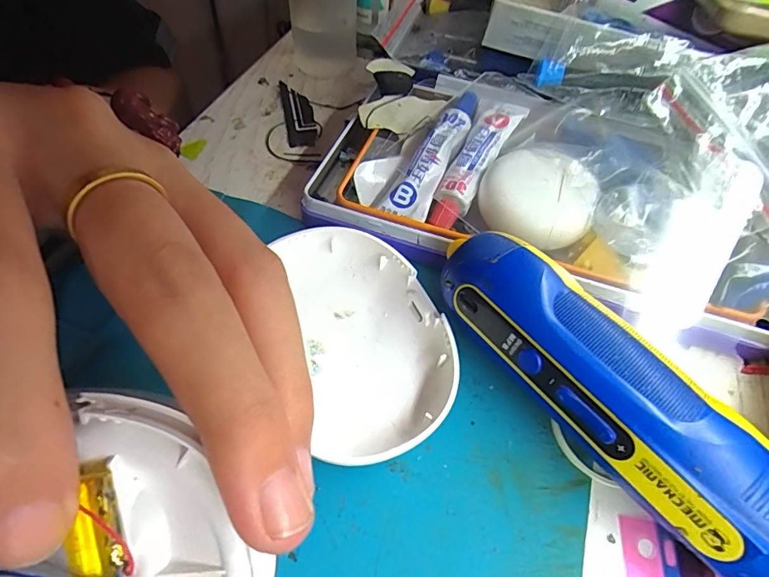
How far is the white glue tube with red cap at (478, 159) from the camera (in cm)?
20.1
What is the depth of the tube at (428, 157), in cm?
20.4
